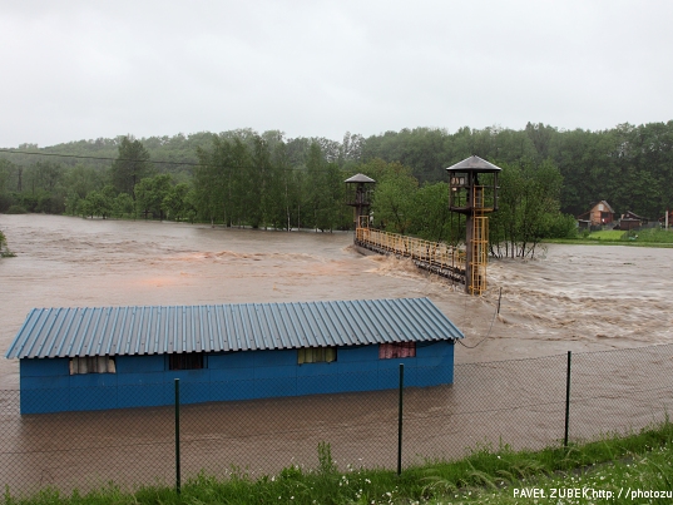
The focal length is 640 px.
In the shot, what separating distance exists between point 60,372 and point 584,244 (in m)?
62.2

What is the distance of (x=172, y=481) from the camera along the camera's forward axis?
29.8 feet

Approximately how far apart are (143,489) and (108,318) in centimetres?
581

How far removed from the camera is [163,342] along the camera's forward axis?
12.5 m

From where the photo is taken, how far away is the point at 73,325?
1288cm

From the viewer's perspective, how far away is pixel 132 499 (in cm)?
788

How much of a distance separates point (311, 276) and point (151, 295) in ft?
31.6

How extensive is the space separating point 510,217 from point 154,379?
39.1 meters

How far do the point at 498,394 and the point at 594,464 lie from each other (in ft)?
15.6

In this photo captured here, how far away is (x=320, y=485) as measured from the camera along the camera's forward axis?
8021 mm

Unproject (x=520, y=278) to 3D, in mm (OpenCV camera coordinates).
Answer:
(10233, 1463, 35157)

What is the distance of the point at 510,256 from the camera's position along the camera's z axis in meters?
50.3

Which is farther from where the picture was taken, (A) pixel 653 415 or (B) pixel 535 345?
(B) pixel 535 345

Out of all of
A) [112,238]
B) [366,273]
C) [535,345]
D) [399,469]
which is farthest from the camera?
[112,238]

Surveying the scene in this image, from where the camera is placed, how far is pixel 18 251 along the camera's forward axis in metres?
47.4

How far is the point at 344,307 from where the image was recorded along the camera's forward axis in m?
14.7

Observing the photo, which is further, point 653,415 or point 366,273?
point 366,273

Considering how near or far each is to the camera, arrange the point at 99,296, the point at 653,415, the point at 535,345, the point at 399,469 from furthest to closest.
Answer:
the point at 99,296 → the point at 535,345 → the point at 653,415 → the point at 399,469

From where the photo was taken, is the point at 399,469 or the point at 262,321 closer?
the point at 399,469

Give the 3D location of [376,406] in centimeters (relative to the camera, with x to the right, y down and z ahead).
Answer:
(81, 309, 1276)

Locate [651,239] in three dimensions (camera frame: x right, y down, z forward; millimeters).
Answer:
(35279, -1402, 70722)

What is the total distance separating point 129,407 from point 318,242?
48.0m

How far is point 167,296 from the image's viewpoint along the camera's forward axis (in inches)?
1062
